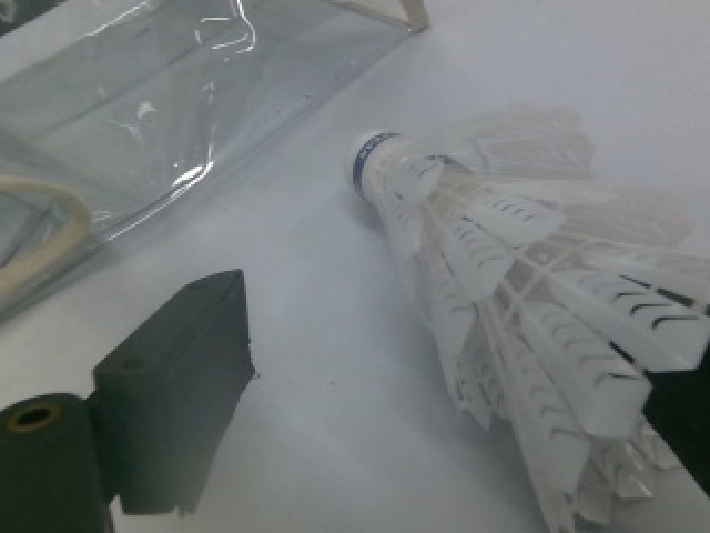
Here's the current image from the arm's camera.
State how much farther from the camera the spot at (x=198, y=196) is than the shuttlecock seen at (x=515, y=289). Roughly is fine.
13 centimeters
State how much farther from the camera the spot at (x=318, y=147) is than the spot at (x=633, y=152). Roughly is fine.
4 centimeters
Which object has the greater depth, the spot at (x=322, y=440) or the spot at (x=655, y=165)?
the spot at (x=655, y=165)
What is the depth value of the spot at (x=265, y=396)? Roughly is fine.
14 centimeters
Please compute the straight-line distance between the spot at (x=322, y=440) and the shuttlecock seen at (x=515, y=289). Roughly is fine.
8 centimeters
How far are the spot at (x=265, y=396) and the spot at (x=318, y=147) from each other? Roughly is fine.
11 centimeters
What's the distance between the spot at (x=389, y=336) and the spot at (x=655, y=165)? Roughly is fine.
11 centimeters
